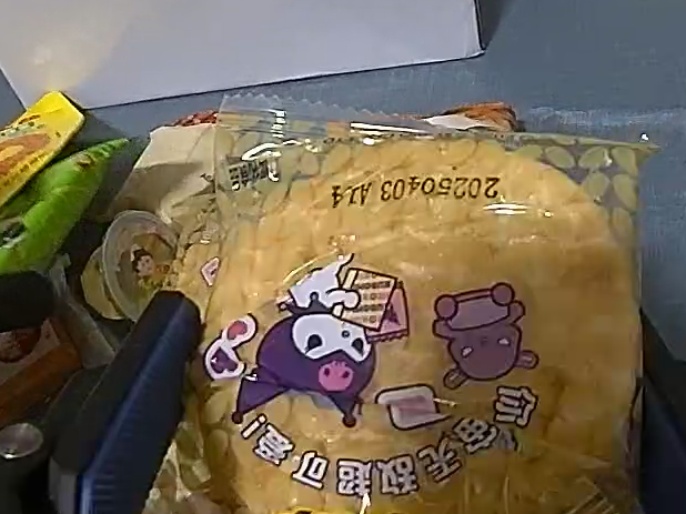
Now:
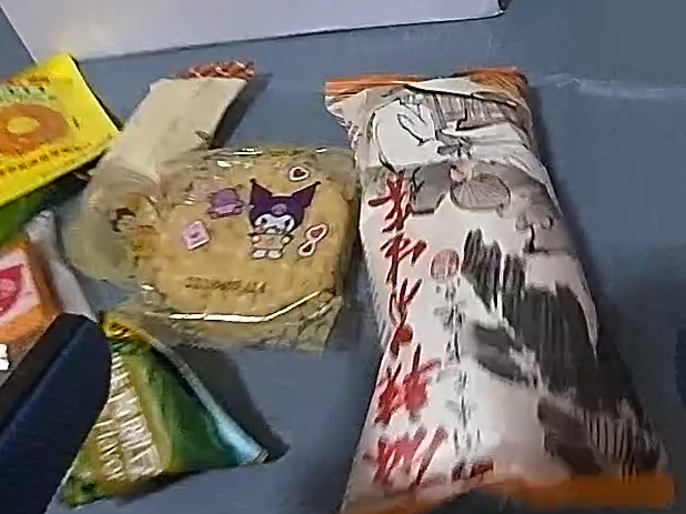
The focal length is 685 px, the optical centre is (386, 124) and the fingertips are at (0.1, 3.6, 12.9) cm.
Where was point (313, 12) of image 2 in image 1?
[302, 58]
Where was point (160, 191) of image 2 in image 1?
[173, 232]
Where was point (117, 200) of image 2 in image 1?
[133, 242]
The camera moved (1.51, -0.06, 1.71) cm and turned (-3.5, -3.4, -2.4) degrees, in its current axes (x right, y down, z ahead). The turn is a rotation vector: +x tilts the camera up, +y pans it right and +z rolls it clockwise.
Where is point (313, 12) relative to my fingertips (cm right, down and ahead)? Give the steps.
In image 1: (302, 58)
Lens distortion: small
Corrected for the turn = (302, 58) rotated by (3.5, 3.4, 2.4) degrees = (346, 13)
Parallax in x = 346 - 313 = 33 px
Pixels from centre = 346 - 386 = -40 px
Depth = (focal length · move right - pixels from centre · move ahead) / parallax = (685 · 1.51 - (-40) · 1.71) / 33 = (1034.35 - (-68.4)) / 33 = 1102.75 / 33 = 33.4 cm
Right of the camera = (x - centre x) · depth / focal length = (313 - 386) · 33.4 / 685 = -3.6 cm
Down from the camera = (y - centre y) · depth / focal length = (12 - 124) · 33.4 / 685 = -5.5 cm
Offset = (right, down, depth) - fingertips = (-3.6, -5.5, 33.4) - (0.1, 3.6, 12.9) = (-3.7, -9.1, 20.5) cm
If I closed now, would that point be between the fingertips? no
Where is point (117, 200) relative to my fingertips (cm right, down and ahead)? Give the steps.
In image 1: (133, 242)
Lens distortion: noticeable, but triangulation still works here
Corrected for the turn = (133, 242) rotated by (3.5, 3.4, 2.4) degrees = (176, 188)
Parallax in x = 176 - 117 = 59 px
Pixels from centre = 176 - 386 = -210 px
Depth = (focal length · move right - pixels from centre · move ahead) / parallax = (685 · 1.51 - (-210) · 1.71) / 59 = (1034.35 - (-359.1)) / 59 = 1393.45 / 59 = 23.6 cm
Right of the camera ≈ -9.9 cm
Down from the camera ≈ 2.8 cm
Offset = (right, down, depth) - fingertips = (-9.9, 2.8, 23.6) - (0.1, 3.6, 12.9) = (-10.0, -0.8, 10.7) cm
If I closed now, would that point be between the fingertips? no
